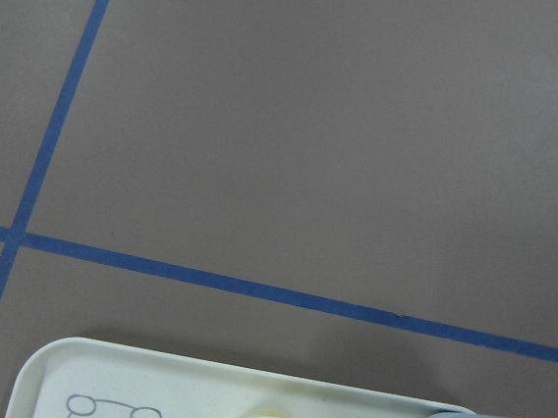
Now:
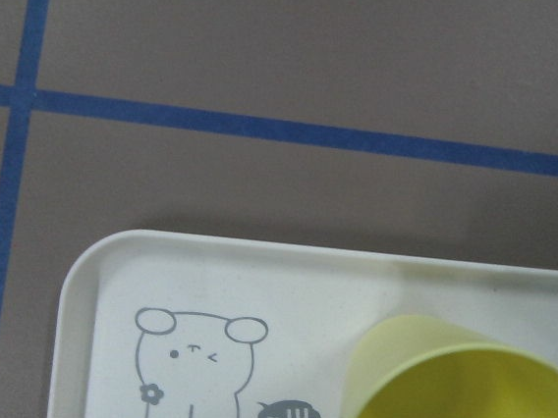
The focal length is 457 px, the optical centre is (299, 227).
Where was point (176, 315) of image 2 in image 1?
[96, 402]
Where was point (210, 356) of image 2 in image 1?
out of view
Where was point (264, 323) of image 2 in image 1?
[159, 412]
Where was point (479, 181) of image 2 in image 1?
[319, 321]
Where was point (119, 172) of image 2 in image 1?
[73, 295]
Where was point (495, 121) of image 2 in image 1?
[332, 281]
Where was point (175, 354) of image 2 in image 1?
out of view
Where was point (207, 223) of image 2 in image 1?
[129, 335]
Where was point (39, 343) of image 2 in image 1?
out of view
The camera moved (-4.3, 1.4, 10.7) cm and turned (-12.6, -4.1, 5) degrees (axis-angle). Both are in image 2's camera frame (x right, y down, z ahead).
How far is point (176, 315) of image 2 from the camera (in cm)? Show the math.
Same point in image 1: (96, 402)
Lens distortion: small
Without the rotation = (96, 402) rotated by (12.6, 4.1, -5) degrees = (155, 305)
Parallax in x = 155 − 176 = -21 px
Pixels from centre = 155 − 299 = -144 px
Depth = (focal length × move right − pixels from centre × move ahead) / parallax = (457 × (-4.3) − (-144) × 10.7) / (-21) = (-1965.1 − (-1540.8)) / (-21) = -424.3 / (-21) = 20.2 cm
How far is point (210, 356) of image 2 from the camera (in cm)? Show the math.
Same point in image 1: out of view, so can't triangulate
Depth ≈ 20.5 cm
